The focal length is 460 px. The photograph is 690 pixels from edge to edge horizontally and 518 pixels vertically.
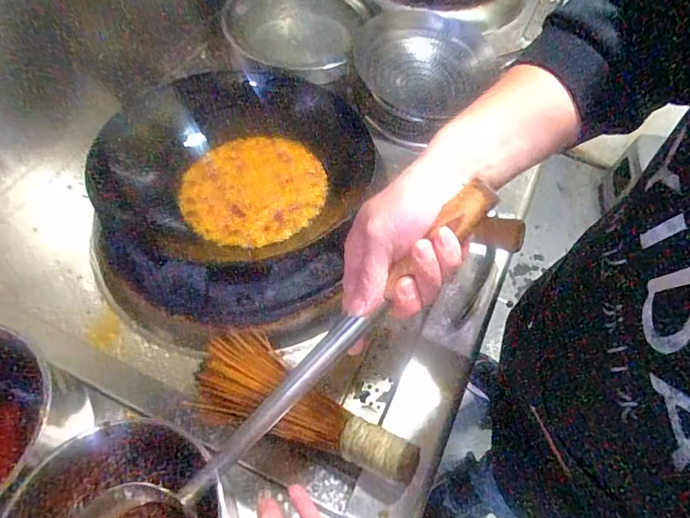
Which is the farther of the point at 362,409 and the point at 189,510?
the point at 362,409

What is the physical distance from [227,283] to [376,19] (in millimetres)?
585

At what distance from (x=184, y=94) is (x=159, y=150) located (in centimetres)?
9.5

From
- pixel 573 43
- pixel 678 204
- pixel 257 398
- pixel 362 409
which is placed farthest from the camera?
pixel 362 409

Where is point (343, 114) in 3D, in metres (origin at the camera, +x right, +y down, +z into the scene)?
(-0.001, -0.254, 0.817)

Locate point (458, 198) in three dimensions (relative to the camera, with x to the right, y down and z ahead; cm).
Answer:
(8.0, -4.2, 32.1)

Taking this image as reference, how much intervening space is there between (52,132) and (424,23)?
678mm

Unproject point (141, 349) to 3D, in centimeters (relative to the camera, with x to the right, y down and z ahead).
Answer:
(-27.7, 12.3, 66.0)

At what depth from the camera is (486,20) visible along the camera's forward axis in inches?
38.29

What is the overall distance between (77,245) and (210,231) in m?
0.263

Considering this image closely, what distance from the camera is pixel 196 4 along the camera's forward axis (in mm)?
840

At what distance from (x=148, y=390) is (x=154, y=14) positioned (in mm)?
643

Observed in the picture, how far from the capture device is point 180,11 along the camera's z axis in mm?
865

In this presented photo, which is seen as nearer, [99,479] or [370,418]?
[99,479]

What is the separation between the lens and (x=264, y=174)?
0.718 meters

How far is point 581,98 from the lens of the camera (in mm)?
346

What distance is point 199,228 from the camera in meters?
0.664

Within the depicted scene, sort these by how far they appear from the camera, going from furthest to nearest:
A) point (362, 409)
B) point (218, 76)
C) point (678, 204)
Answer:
point (218, 76), point (362, 409), point (678, 204)

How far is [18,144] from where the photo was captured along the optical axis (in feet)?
2.506

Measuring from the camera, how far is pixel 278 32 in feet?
2.860

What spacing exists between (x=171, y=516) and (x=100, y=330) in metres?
0.305

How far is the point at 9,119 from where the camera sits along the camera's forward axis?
2.462ft

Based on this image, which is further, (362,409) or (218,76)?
(218,76)
